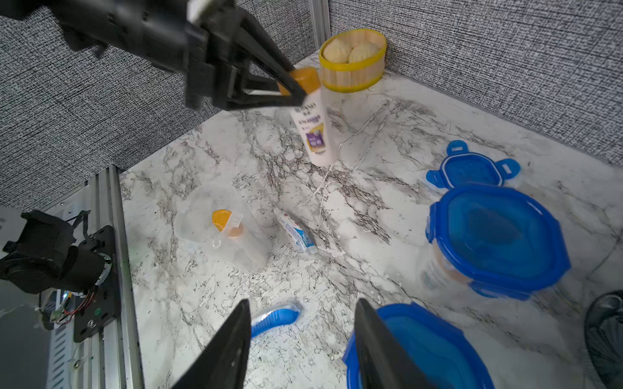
The depth of the toothpaste tube near (296, 234) is 36.1 cm.
The blue-lidded cup near (421, 347) lies at roughly 14.9 cm from the camera.
The distance from the camera to the surface at (108, 315) is 35.4 cm.
